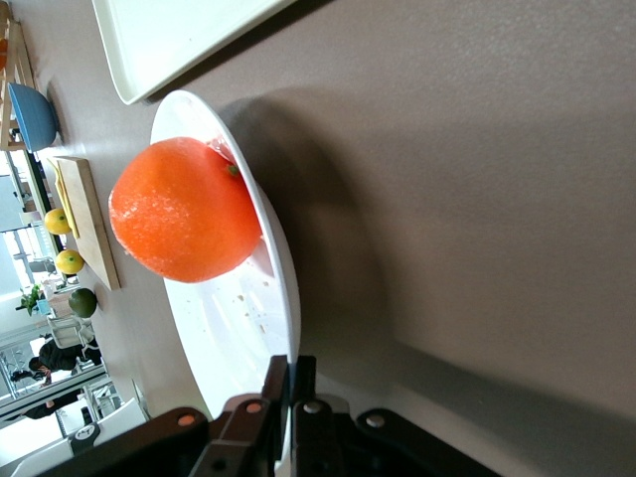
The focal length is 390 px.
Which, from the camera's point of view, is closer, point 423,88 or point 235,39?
point 423,88

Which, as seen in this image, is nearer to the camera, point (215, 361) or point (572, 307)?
point (572, 307)

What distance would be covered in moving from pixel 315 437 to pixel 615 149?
0.11 metres

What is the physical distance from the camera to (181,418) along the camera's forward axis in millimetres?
108

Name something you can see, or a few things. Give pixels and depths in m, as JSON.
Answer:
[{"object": "plate", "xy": [238, 338], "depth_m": 0.257}, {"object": "orange", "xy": [183, 211], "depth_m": 0.176}]

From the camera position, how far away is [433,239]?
0.473ft

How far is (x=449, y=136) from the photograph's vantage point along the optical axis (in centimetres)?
12.9

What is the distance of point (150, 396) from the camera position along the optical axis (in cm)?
76.8

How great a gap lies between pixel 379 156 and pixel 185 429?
0.380 ft

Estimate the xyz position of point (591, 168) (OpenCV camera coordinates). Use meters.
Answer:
(0.071, -0.019, 0.100)

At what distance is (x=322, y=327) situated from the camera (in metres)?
0.22

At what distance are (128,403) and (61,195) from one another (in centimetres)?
48.6

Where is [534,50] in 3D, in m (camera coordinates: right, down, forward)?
(0.058, -0.051, 0.103)

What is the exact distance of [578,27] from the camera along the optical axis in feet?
0.31

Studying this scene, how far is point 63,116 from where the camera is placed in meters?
0.69

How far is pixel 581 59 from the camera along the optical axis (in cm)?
9.6

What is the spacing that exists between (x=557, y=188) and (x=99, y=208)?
0.71m

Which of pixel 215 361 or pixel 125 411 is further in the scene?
pixel 125 411
